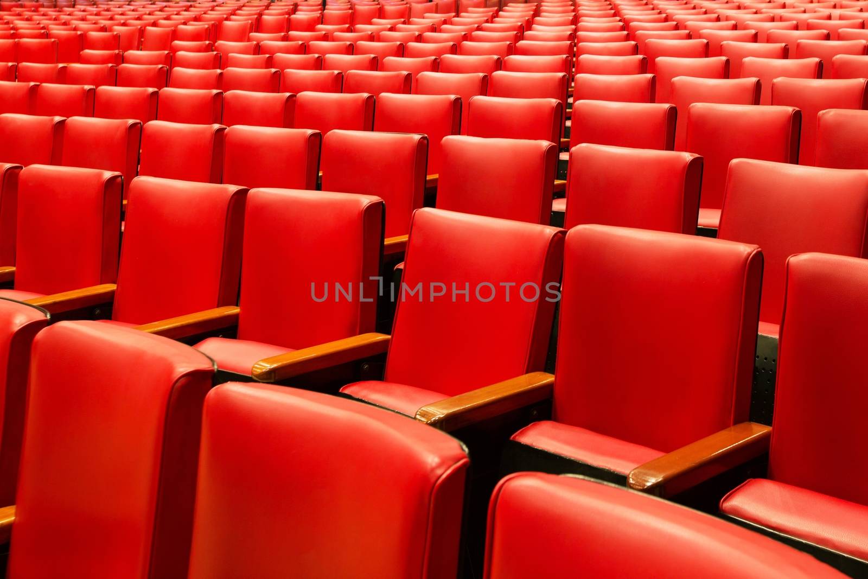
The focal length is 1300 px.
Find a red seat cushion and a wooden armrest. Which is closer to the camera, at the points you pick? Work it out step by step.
Red seat cushion: at (586, 446), depth ≈ 316.1 cm
Wooden armrest: at (701, 460), depth ≈ 286.1 cm
Compare the depths: 286.1 < 316.1
Answer: wooden armrest
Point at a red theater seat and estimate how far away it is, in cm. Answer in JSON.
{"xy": [659, 370], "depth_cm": 323.7}
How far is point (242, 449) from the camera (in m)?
2.38
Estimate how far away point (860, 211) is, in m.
3.67
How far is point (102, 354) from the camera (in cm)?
264.0
